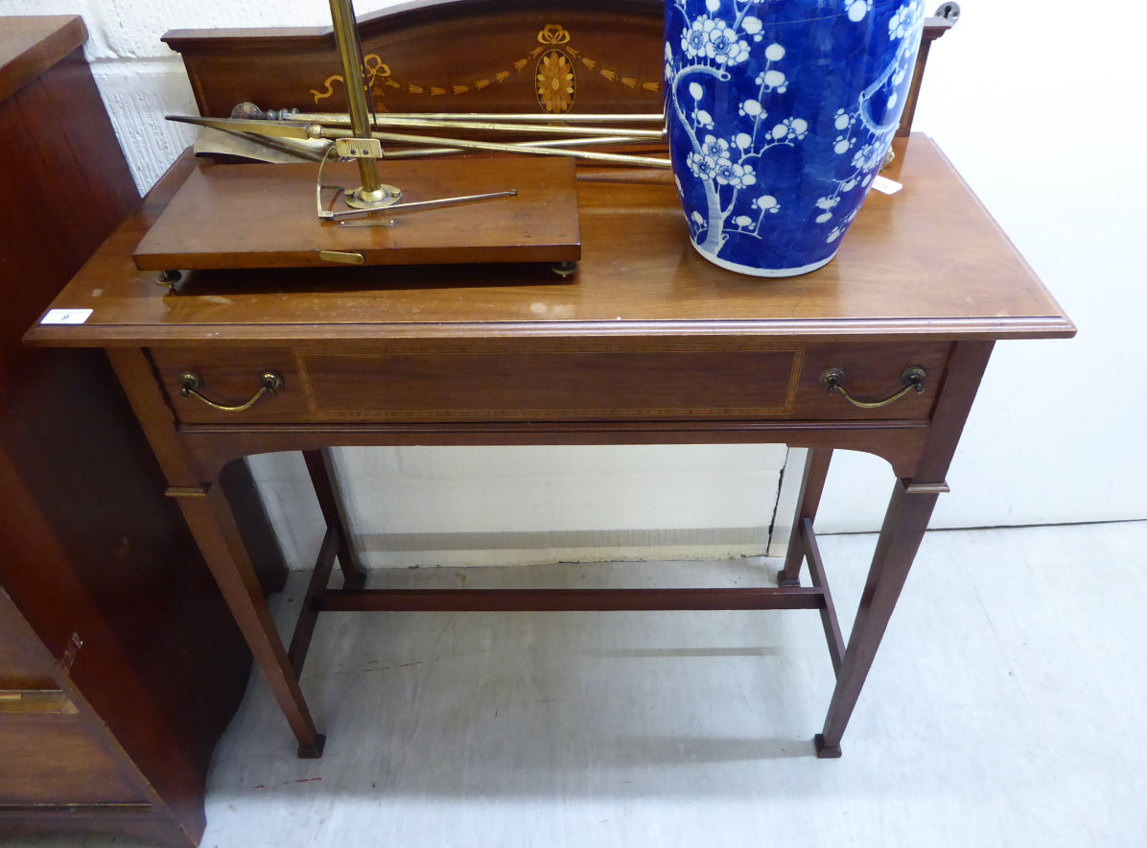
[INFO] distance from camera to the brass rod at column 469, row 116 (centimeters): 113
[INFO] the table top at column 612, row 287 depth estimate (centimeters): 97
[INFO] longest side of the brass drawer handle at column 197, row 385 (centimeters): 9
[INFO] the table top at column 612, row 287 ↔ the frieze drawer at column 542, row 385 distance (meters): 0.11
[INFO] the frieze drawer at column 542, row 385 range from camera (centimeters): 99
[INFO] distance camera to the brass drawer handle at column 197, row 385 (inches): 39
